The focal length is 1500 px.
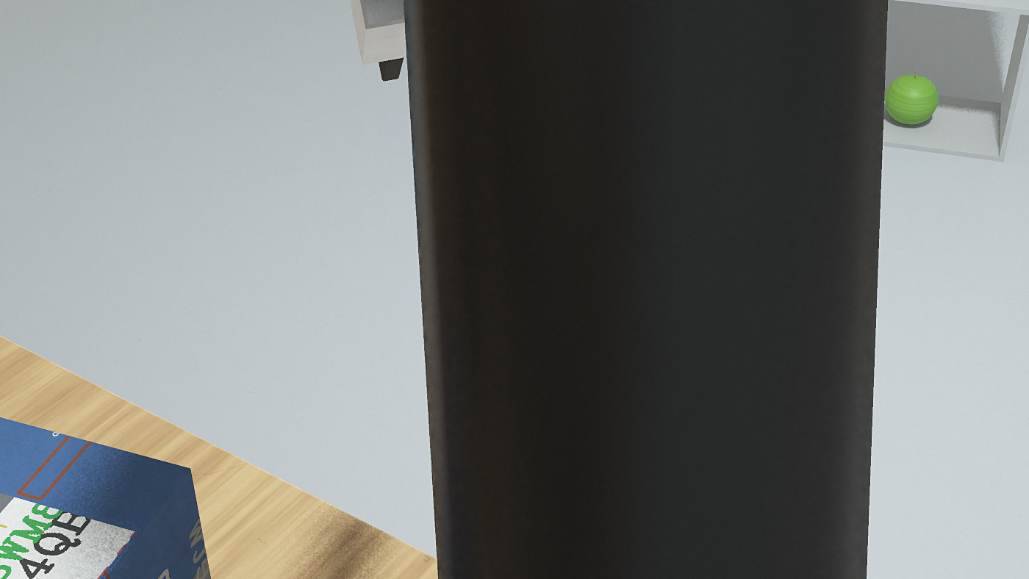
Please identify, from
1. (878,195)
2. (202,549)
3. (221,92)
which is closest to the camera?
(878,195)

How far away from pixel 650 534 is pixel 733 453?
0.055 feet

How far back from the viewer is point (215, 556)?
595mm

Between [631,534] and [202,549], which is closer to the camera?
[631,534]

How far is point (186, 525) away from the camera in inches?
15.85

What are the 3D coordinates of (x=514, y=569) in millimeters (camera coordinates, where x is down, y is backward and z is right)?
(41, -222, 0)

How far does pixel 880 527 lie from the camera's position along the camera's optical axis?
1572 millimetres

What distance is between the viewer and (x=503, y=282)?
0.208 meters

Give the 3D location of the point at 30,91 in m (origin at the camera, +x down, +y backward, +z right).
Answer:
(-0.306, -2.320, -0.748)

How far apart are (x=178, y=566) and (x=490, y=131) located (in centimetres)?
23.9

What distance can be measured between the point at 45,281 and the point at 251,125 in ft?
1.449

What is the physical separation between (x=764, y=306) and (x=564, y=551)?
1.82 inches

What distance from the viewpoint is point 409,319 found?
6.094ft

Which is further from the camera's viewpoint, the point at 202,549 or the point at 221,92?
the point at 221,92

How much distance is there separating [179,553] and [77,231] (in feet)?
5.561

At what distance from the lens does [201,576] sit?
418mm

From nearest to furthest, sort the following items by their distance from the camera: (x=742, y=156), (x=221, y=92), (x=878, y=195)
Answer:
(x=742, y=156) < (x=878, y=195) < (x=221, y=92)

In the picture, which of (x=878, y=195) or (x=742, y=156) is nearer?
(x=742, y=156)

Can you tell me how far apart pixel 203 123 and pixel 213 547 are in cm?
171.4

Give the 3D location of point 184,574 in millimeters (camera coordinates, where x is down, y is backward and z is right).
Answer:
(78, -407, -90)

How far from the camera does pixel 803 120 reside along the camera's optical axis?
0.199 meters

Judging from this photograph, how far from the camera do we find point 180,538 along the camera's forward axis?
40.1 cm

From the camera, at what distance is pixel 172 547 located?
398 mm
